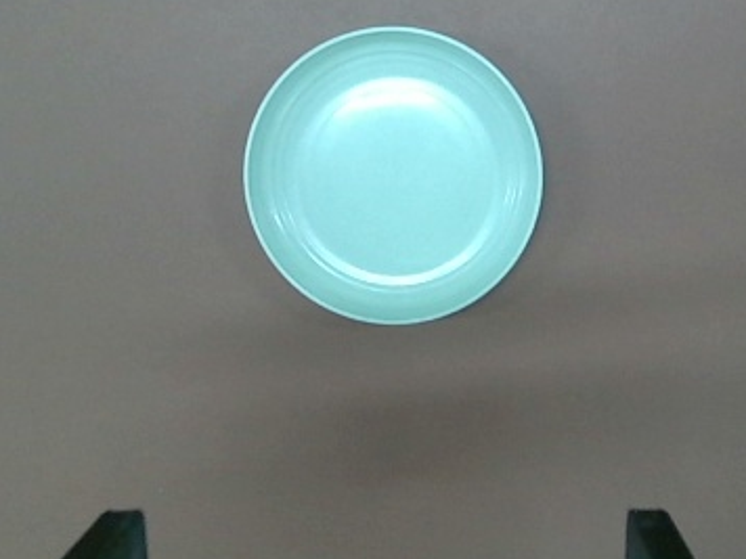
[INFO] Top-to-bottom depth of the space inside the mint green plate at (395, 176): 1.9 cm
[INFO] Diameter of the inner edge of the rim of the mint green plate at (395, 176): 18.6 cm
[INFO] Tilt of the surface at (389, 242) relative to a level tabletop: 2°
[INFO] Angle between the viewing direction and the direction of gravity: 13°
